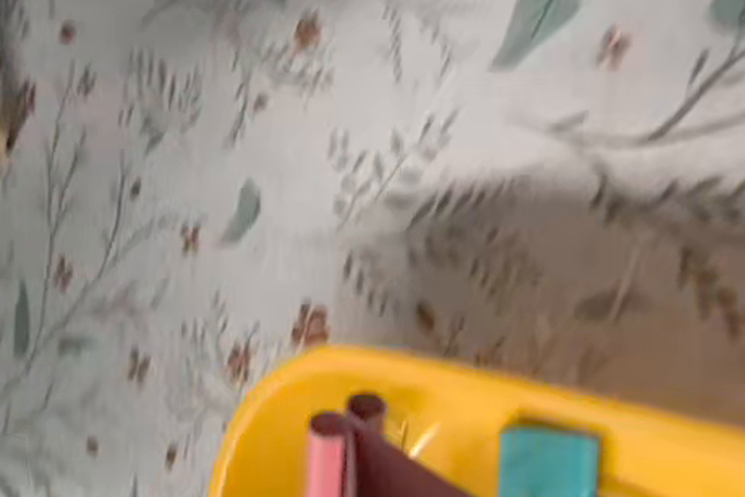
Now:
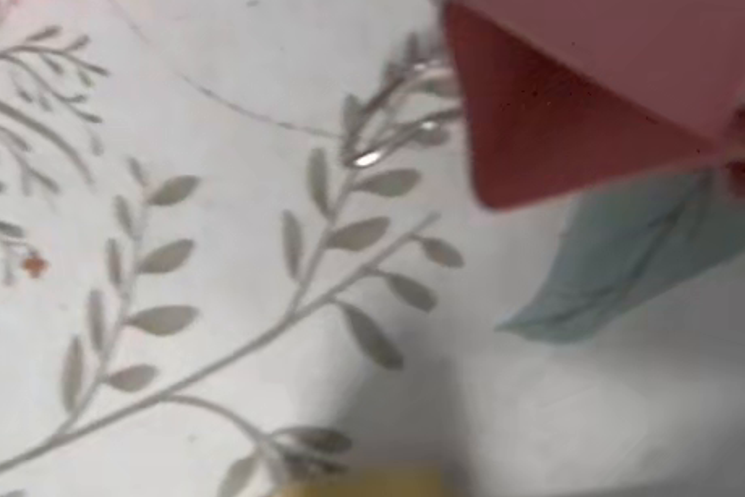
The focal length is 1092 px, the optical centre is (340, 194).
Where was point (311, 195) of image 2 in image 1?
out of view
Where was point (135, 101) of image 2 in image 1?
out of view
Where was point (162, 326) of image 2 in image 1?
out of view
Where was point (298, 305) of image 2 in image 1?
out of view
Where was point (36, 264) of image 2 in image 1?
out of view
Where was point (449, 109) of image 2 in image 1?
out of view
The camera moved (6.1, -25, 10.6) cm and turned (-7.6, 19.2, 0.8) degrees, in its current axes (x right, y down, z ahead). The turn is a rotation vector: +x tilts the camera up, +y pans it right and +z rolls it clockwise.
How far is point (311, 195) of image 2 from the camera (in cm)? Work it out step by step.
Match in image 1: out of view, so can't triangulate
Depth ≈ 14.1 cm
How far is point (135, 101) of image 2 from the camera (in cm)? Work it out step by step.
Match in image 1: out of view, so can't triangulate
Depth ≈ 15.1 cm
